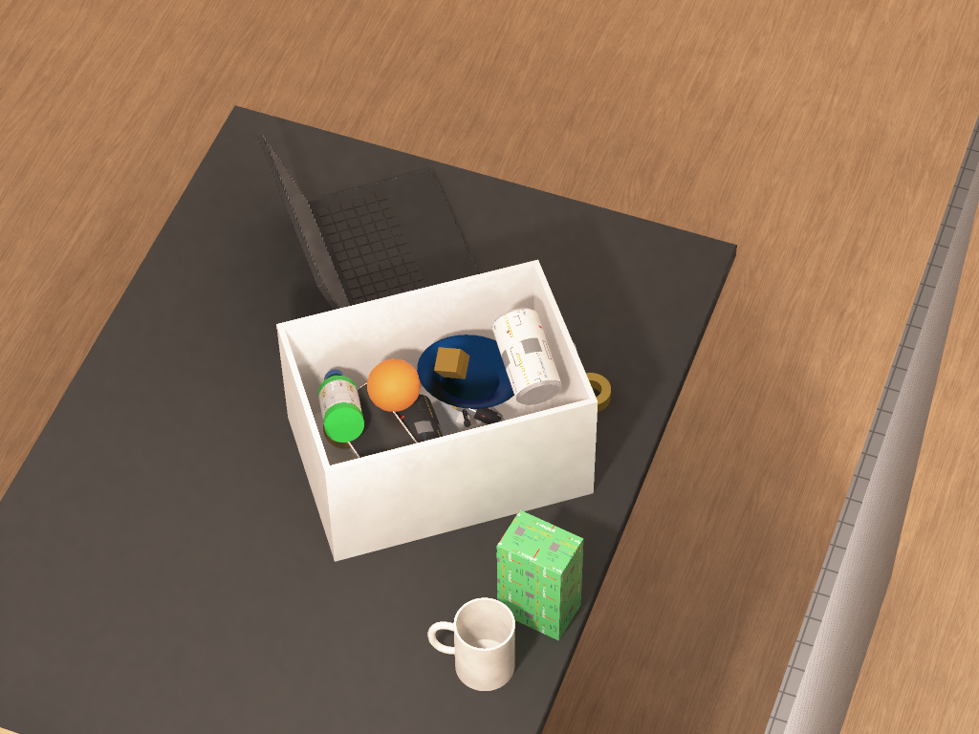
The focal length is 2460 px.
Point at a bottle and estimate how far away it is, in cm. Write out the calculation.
Location: (340, 407)
Edge pixels: (321, 409), (359, 402)
Apparent size = √((359 - 321)² + (409 - 402)²) = 39 px
Physical size ≈ 5.2 cm
Distance = focal length × physical size / apparent size = 2460 × 5.2 / 39 = 328.0 cm
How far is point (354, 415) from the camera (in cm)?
336.0
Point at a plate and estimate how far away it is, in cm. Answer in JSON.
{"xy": [480, 376], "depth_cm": 344.6}
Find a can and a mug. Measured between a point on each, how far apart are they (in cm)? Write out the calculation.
Can: pixel (527, 356), depth ≈ 336.7 cm
Mug: pixel (481, 643), depth ≈ 334.3 cm
Offset in the image plane ≈ 39.6 cm
Depth offset = 336.7 - 334.3 = 2.4 cm
Straight-line distance = √(offset in the image plane² + depth offset²) = √(39.6² + 2.4²) = 39.7 cm
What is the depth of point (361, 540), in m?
3.407
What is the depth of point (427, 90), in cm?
503.7
